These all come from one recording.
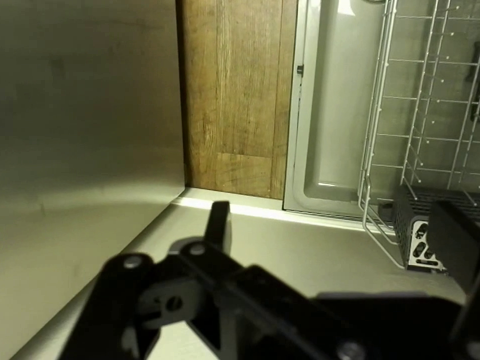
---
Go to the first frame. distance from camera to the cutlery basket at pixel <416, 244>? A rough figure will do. 53 centimeters
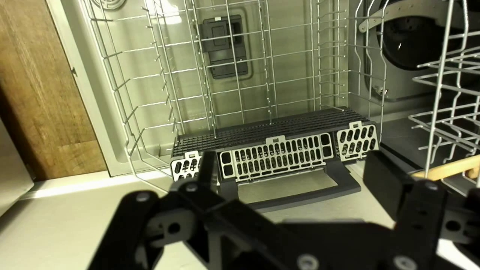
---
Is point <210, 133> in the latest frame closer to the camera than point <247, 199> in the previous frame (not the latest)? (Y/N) Y
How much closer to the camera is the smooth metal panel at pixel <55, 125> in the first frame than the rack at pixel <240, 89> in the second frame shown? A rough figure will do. 24 centimeters
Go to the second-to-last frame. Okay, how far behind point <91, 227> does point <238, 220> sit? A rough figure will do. 29 centimeters
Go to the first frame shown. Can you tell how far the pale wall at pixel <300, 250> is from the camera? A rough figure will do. 77 centimeters
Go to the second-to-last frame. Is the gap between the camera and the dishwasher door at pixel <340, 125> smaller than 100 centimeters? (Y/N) Y
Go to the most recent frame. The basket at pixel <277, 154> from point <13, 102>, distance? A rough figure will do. 84 centimeters
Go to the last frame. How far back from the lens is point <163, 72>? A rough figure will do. 69 centimeters
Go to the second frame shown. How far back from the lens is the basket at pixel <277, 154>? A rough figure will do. 59 centimeters
